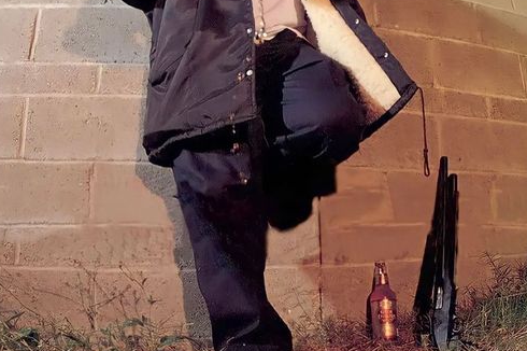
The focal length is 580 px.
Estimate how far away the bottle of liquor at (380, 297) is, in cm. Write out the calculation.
Edge pixels: (382, 262), (382, 341)
Real size ≈ 32.6 cm
Size in pixels = 341 − 262 = 79 px
Distance from the camera = focal length × real size / size in pixels = 580 × 32.6 / 79 = 239.3 cm
